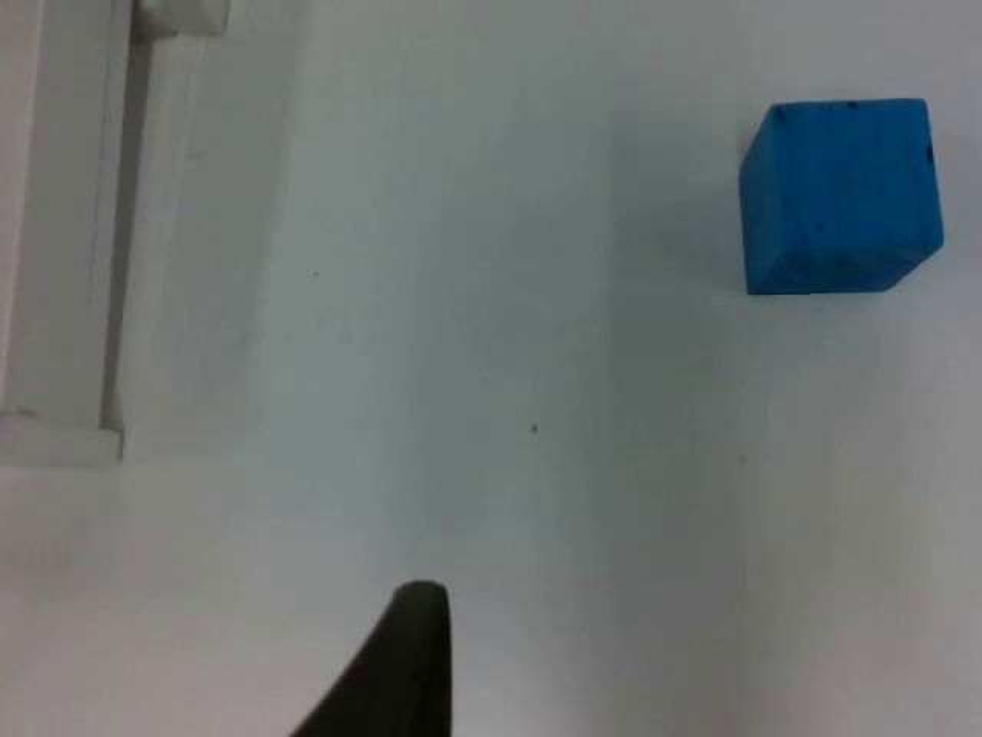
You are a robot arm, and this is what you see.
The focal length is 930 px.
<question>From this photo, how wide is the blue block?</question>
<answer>6.8 cm</answer>
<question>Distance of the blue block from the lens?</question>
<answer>29.2 cm</answer>
